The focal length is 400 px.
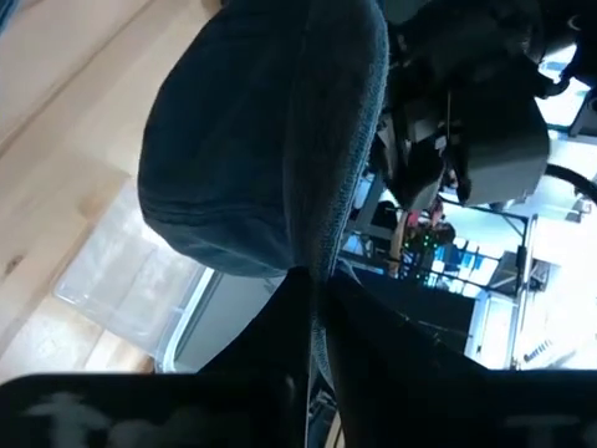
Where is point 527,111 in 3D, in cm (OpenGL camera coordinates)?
(9.7, 4.8, -17.4)

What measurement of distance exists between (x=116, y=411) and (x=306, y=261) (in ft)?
0.258

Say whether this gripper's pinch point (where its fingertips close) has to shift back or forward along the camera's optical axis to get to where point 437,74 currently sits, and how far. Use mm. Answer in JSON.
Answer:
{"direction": "forward", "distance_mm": 79}

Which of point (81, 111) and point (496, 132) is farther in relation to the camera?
point (81, 111)

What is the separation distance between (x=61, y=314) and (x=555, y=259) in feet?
13.807

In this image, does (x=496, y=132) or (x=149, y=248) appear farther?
(x=149, y=248)

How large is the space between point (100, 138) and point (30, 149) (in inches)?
2.66

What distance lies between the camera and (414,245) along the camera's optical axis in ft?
12.281

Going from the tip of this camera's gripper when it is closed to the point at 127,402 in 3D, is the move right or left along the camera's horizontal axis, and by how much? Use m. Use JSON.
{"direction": "left", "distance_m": 0.022}

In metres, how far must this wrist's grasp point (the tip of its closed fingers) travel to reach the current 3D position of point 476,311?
4.448

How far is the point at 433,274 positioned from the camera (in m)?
4.035

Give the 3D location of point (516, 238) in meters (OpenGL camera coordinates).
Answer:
(2.045, -0.134, -3.840)

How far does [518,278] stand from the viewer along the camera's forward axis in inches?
151.86

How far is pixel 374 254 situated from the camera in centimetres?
371.6

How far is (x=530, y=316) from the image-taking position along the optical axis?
3.768 m

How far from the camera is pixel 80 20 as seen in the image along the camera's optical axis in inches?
12.66

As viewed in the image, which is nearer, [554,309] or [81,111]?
[81,111]

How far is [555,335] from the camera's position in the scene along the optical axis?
3591 millimetres

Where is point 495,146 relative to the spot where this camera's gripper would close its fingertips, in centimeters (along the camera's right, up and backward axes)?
(7.4, 5.1, -6.0)

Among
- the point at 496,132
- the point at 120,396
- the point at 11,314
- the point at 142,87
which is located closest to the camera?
the point at 120,396

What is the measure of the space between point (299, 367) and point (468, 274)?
4279 mm

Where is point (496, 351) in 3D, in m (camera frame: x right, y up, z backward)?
(1.958, -1.260, -4.037)

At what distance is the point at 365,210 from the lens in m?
3.477

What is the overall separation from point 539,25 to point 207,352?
507 mm

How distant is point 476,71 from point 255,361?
182 millimetres

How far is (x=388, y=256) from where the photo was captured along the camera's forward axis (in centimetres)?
361.3

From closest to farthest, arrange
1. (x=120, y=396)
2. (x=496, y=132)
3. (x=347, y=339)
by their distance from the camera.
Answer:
(x=120, y=396), (x=347, y=339), (x=496, y=132)
